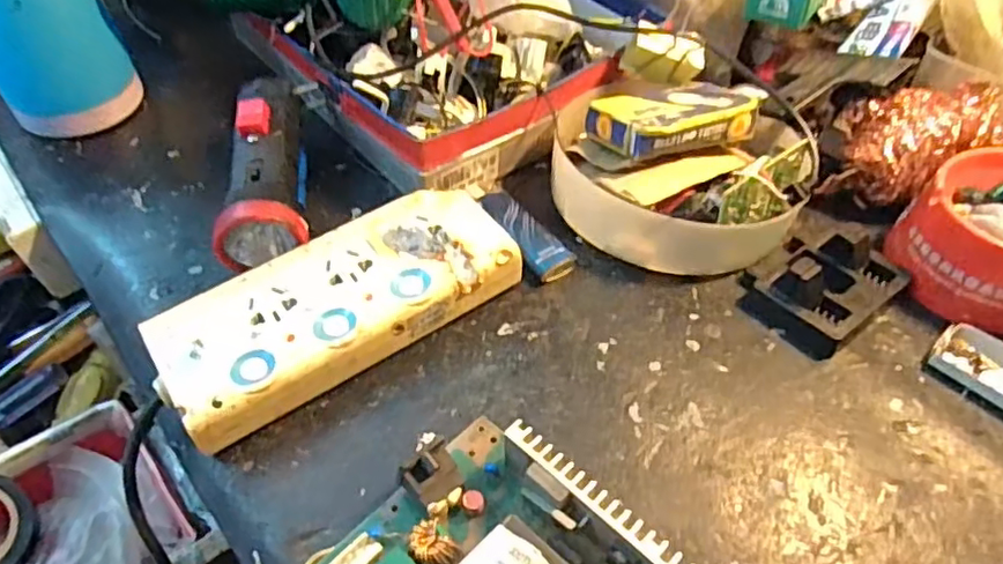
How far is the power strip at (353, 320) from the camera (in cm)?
33.9
